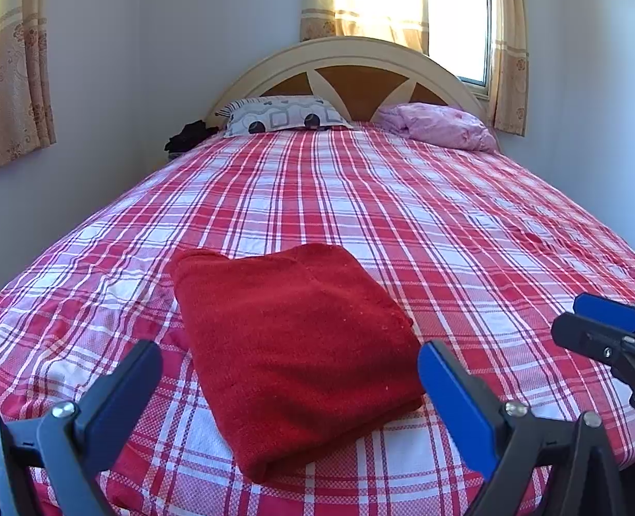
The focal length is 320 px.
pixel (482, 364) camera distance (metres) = 0.293
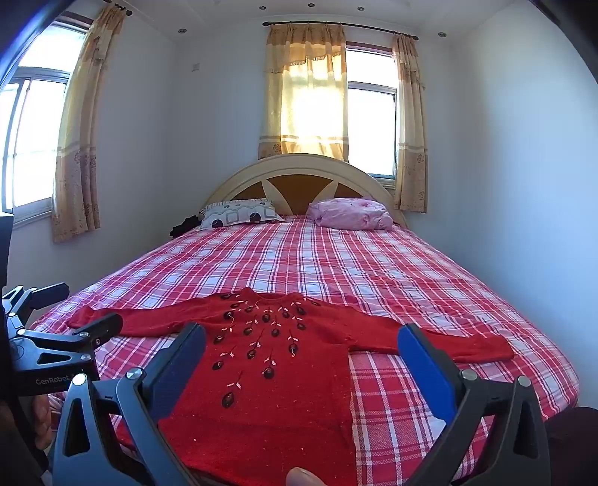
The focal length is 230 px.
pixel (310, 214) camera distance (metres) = 1.832
